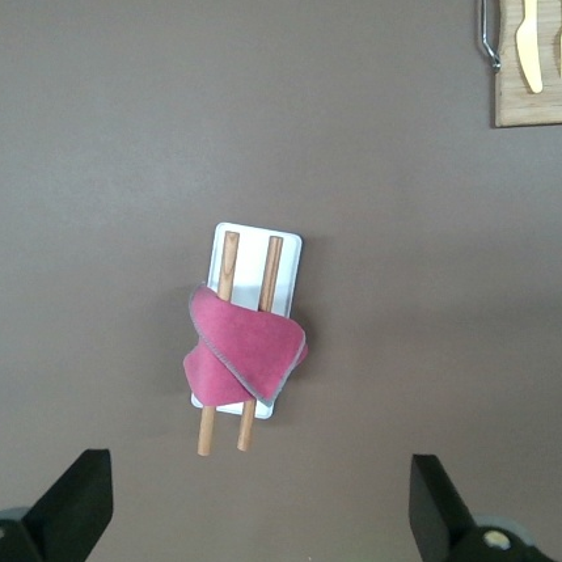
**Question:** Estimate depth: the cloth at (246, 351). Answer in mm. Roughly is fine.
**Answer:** 518

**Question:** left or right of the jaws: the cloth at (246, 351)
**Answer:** left

